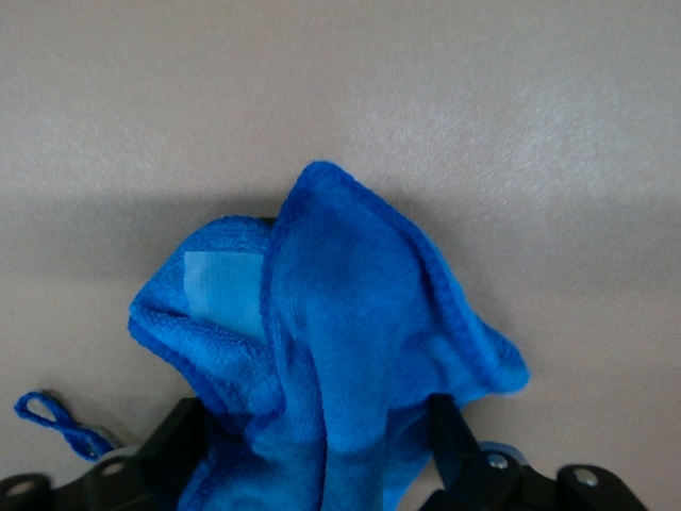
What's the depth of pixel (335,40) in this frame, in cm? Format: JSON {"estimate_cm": 12.7}
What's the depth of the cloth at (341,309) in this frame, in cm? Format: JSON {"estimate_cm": 11.2}
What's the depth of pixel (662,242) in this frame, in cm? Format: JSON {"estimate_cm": 12.8}
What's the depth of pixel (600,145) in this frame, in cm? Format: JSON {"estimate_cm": 12.5}
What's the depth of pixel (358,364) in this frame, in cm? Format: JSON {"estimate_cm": 11.5}
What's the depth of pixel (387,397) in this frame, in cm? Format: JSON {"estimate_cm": 12.4}
